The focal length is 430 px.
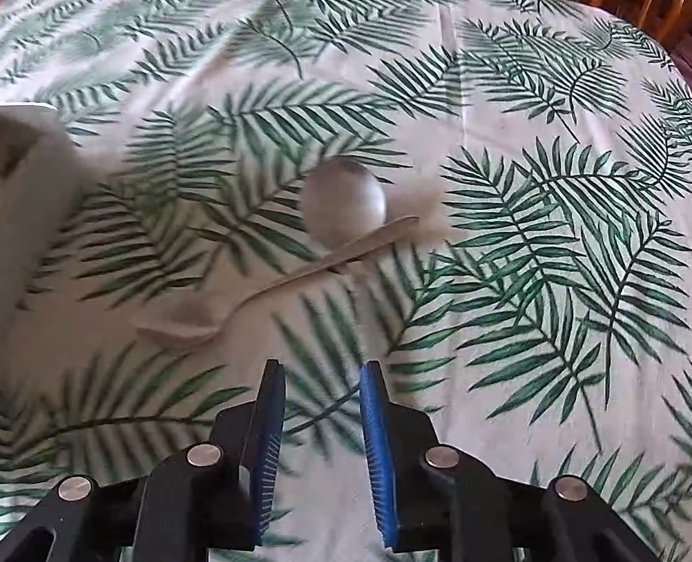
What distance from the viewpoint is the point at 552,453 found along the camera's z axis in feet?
0.531

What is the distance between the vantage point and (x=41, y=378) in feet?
0.549

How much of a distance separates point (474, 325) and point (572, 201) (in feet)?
0.367

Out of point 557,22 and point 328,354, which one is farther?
point 557,22

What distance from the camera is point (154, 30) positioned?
0.332 metres

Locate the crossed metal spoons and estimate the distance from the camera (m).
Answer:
[344, 198], 0.208 m

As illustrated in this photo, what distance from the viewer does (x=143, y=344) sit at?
0.181 meters

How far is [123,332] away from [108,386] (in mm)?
28

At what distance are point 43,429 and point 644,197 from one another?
1.266ft

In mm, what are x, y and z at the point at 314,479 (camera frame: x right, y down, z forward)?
(-12, 79, 156)

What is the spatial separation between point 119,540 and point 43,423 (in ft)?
0.460

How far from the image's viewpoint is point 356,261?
0.207 m

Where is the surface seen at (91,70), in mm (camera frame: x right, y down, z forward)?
(-228, -191, 300)

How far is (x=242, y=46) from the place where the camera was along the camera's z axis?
30.8 centimetres

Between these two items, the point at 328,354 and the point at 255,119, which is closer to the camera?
the point at 328,354

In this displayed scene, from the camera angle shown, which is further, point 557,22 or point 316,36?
point 557,22

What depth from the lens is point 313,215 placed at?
0.208m

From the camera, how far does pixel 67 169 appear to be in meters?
0.203
